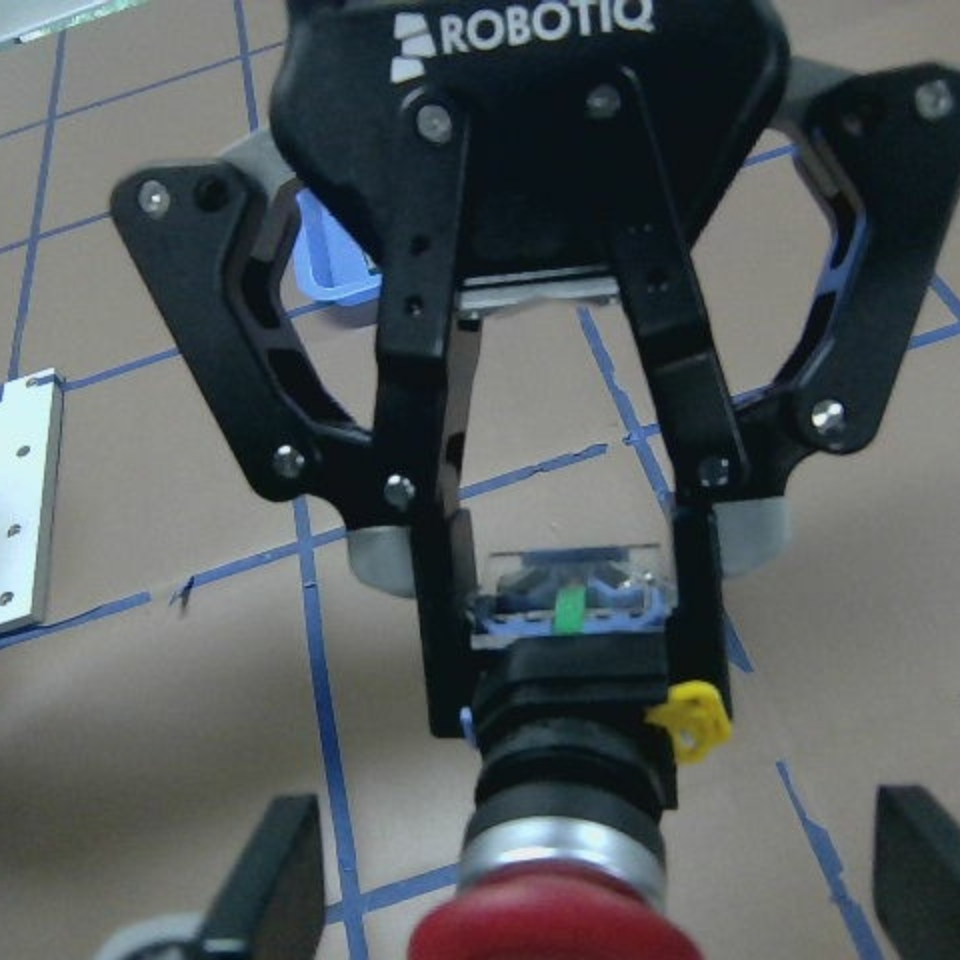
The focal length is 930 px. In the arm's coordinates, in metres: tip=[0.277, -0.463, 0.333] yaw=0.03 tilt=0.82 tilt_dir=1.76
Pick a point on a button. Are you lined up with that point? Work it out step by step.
Button: at (571, 801)
Where the gripper would land if lowered vertically: (592, 814)
Error right in the image ≈ 0.000 m
Error up in the image ≈ -0.006 m
Image right, in the arm's axes = (cos(yaw), sin(yaw)) = (cos(0.03), sin(0.03)) = (1.000, 0.030)
Image up, in the arm's axes = (-sin(yaw), cos(yaw)) = (-0.030, 1.000)
Move = error right · image right + error up · image up = 0.000 · (1.000, 0.030) + (-0.006) · (-0.030, 1.000) = (0.000, -0.006) m
Goal = tip + move = (0.277, -0.463) + (0.000, -0.006) = (0.277, -0.469) m
Distance to move = √(0.000² + (-0.006)²) = 0.006 m
Lined up (within 0.02 m)? 0.006 < 0.02, so yes
